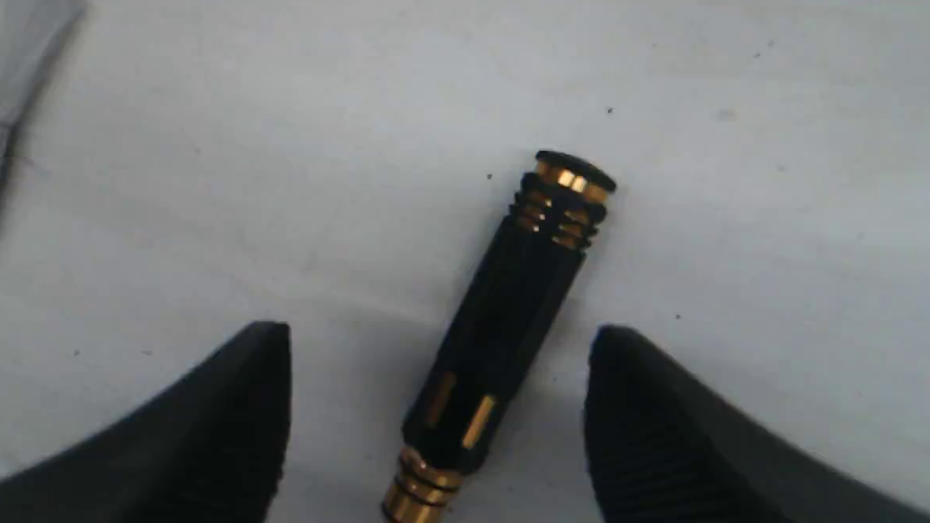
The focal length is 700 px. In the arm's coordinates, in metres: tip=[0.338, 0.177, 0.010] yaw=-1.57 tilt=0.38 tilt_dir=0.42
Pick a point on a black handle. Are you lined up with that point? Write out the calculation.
Black handle: at (509, 310)
Where the gripper would land: (453, 351)
Error right in the picture ≈ 0.011 m
Error up in the picture ≈ 0.009 m
Picture right, in the arm's axes = (cos(yaw), sin(yaw)) = (cos(-1.57), sin(-1.57)) = (0.001, -1.000)
Picture up, in the arm's axes = (-sin(yaw), cos(yaw)) = (1.000, 0.001)
Move = error right × picture right + error up × picture up = 0.011 × (0.001, -1.000) + 0.009 × (1.000, 0.001) = (0.009, -0.011) m
Target = tip + move = (0.338, 0.177) + (0.009, -0.011) = (0.347, 0.166) m
Length of the move = √(0.009² + (-0.011)²) = 0.014 m
Lined up (within 0.02 m)? 0.014 < 0.02, so yes
